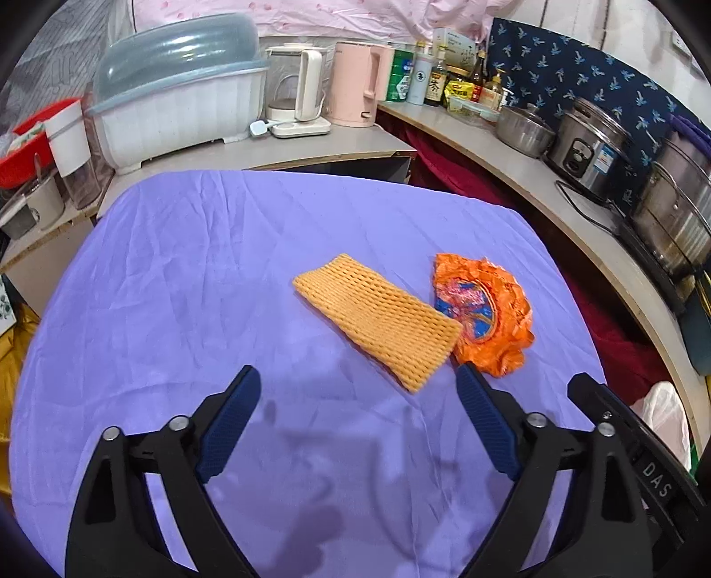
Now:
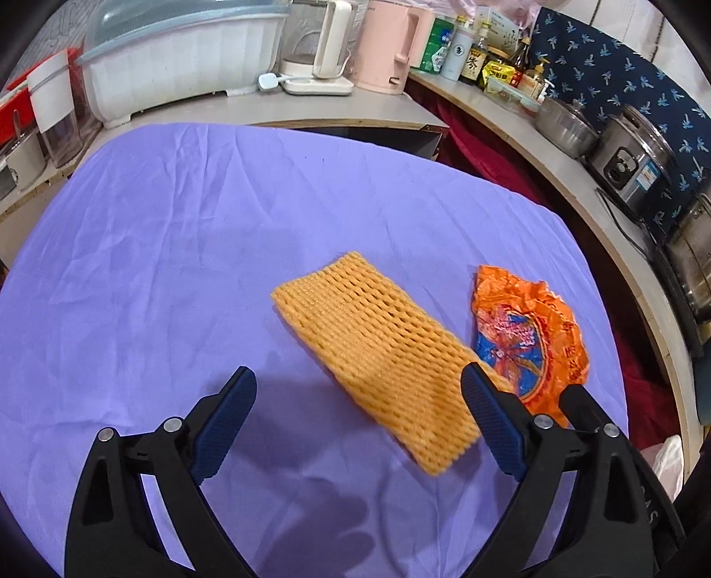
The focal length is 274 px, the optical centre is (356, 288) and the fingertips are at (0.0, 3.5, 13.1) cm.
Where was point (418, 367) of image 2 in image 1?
[393, 320]
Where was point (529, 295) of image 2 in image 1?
[473, 268]
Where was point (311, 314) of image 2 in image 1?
[320, 291]
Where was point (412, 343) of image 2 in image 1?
[387, 306]
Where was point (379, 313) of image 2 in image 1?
[363, 289]
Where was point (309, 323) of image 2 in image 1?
[319, 295]
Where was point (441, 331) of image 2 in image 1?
[407, 296]
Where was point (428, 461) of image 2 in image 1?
[409, 379]
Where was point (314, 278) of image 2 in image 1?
[319, 271]
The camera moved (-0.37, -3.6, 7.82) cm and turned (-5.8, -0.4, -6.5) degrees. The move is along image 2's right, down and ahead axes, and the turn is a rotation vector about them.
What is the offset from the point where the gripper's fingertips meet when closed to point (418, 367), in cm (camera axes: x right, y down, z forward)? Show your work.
In image 1: (393, 320)
Lens distortion: small
Without the rotation = (393, 320) rotated by (5.8, 0.4, 6.5) degrees = (392, 296)
Parallax in y = 296 − 367 = -71 px
Pixels from centre = 296 − 288 = 8 px
Depth = (focal length × move down − pixels from centre × move ahead) / parallax = (274 × (-3.6) − 8 × 7.82) / (-71) = (-986.4 − 62.56) / (-71) = -1048.96 / (-71) = 14.8 cm
Right of the camera ≈ 3.5 cm
Down from the camera ≈ 4.5 cm
From the fingertips = (right, down, depth) − fingertips = (3.5, 4.5, 14.8) − (0.0, 3.5, 13.1) = (3.5, 1.0, 1.7) cm
Between the fingers? maybe
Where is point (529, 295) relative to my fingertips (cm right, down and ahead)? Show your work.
In image 1: (473, 268)
Lens distortion: too large to triangulate
Depth by eye ≈ 16.9 cm
Right of the camera ≈ 12.4 cm
Down from the camera ≈ 0.5 cm
From the fingertips = (right, down, depth) − fingertips = (12.4, 0.5, 16.9) − (0.0, 3.5, 13.1) = (12.4, -3.0, 3.8) cm
Between the fingers? no
